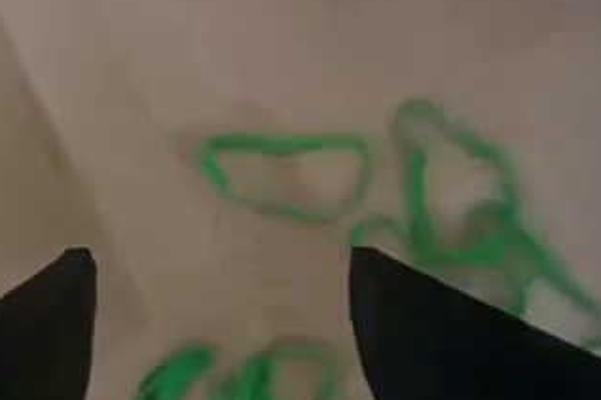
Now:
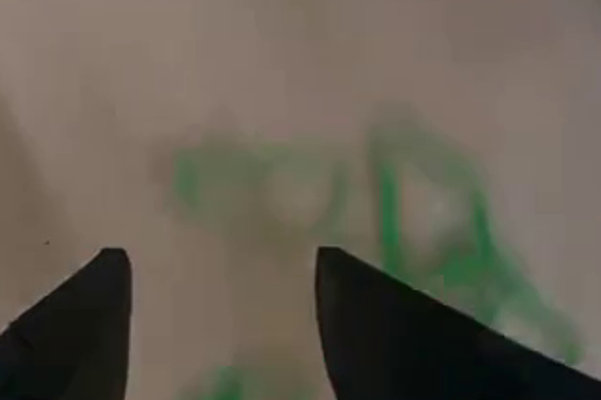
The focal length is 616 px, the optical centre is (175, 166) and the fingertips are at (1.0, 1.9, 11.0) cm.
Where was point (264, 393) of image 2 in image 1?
[296, 373]
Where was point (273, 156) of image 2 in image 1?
[299, 137]
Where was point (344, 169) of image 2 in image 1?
[370, 150]
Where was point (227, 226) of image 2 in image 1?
[254, 208]
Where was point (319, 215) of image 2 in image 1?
[347, 195]
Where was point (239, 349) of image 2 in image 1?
[270, 330]
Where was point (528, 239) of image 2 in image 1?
[558, 217]
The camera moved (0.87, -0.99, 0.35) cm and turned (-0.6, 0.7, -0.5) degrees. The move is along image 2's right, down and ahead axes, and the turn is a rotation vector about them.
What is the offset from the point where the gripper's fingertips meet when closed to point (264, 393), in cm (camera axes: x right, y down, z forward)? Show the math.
Match in image 1: (296, 373)
Lens distortion: small
Without the rotation = (296, 373) rotated by (0.6, -0.7, 0.5) degrees = (286, 366)
Disparity in y = 366 - 393 = -27 px
Pixels from centre = 366 - 166 = 200 px
Depth = (focal length × move down - pixels from centre × move ahead) / disparity = (616 × (-0.99) - 200 × 0.35) / (-27) = (-609.84 - 70) / (-27) = -679.84 / (-27) = 25.2 cm
Right of the camera = (x - centre x) × depth / focal length = (264 - 175) × 25.2 / 616 = 3.6 cm
Down from the camera = (y - centre y) × depth / focal length = (393 - 166) × 25.2 / 616 = 9.3 cm
Offset = (right, down, depth) - fingertips = (3.6, 9.3, 25.2) - (1.0, 1.9, 11.0) = (2.6, 7.4, 14.2) cm
Between the fingers? no
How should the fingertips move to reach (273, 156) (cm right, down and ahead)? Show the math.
Match in image 1: (299, 137)
Lens distortion: small
Without the rotation = (299, 137) rotated by (0.6, -0.7, 0.5) degrees = (292, 132)
Disparity in y = 132 - 156 = -24 px
Pixels from centre = 132 - 166 = -34 px
Depth = (focal length × move down - pixels from centre × move ahead) / disparity = (616 × (-0.99) - (-34) × 0.35) / (-24) = (-609.84 - (-11.9)) / (-24) = -597.94 / (-24) = 24.9 cm
Right of the camera = (x - centre x) × depth / focal length = (273 - 175) × 24.9 / 616 = 4.0 cm
Down from the camera = (y - centre y) × depth / focal length = (156 - 166) × 24.9 / 616 = -0.4 cm
Offset = (right, down, depth) - fingertips = (4.0, -0.4, 24.9) - (1.0, 1.9, 11.0) = (3.0, -2.3, 13.9) cm
Between the fingers? no
